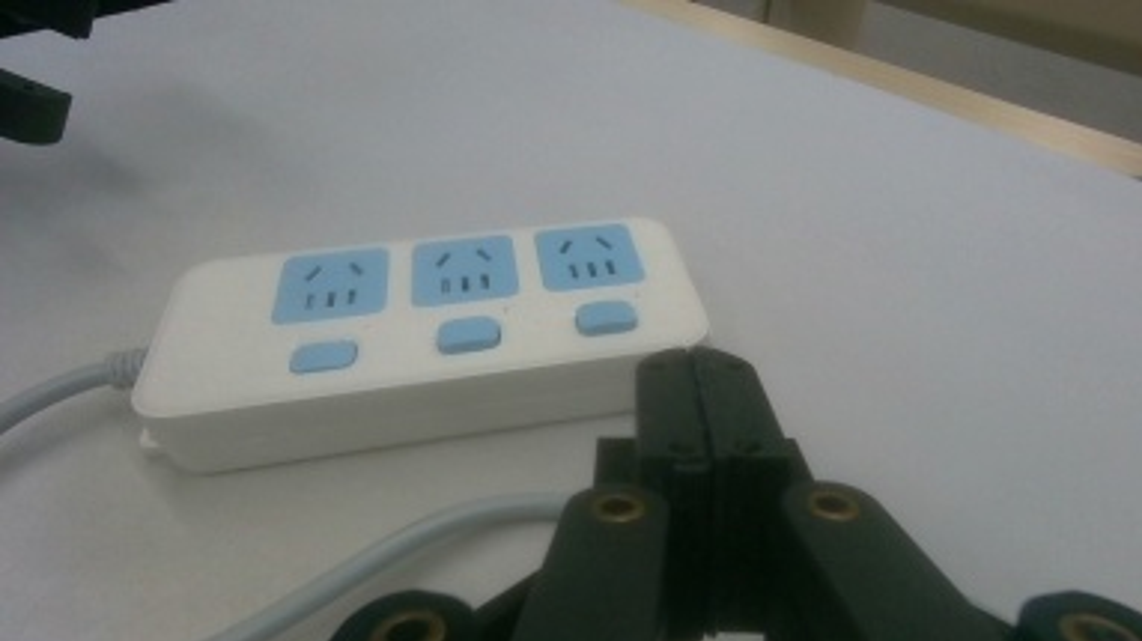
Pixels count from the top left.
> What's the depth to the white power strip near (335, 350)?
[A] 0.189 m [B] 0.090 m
A
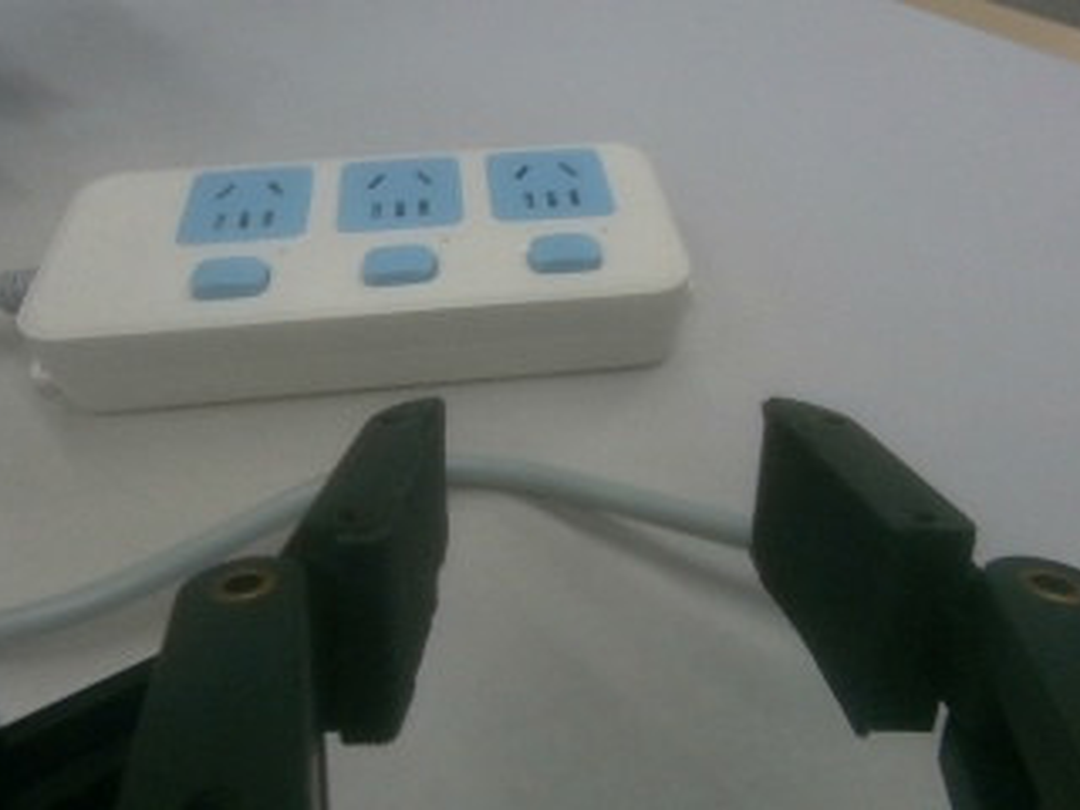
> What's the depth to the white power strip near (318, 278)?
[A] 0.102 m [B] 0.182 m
B
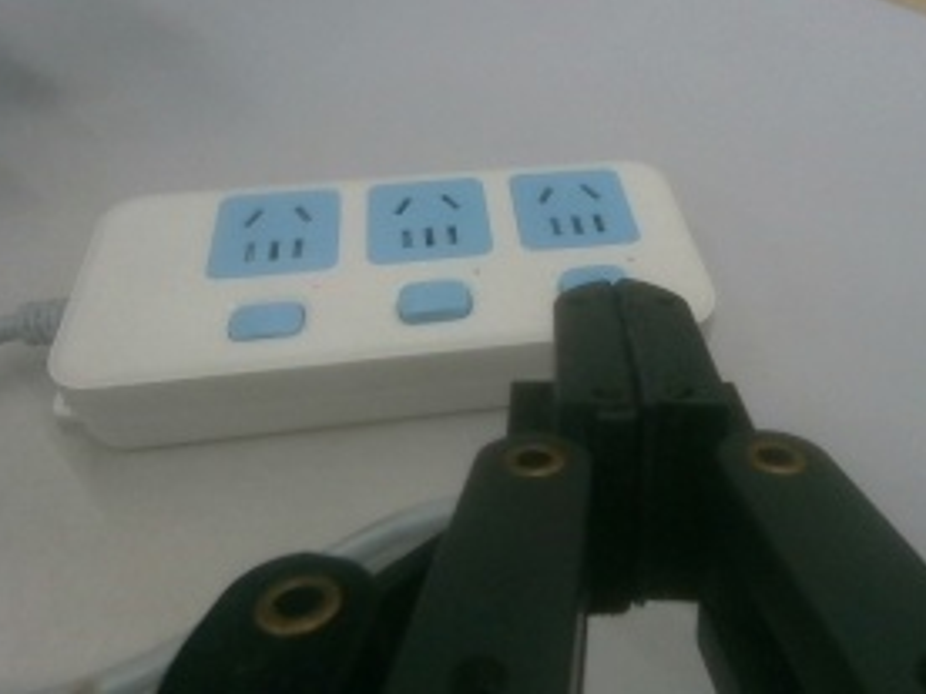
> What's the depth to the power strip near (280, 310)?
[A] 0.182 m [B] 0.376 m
A
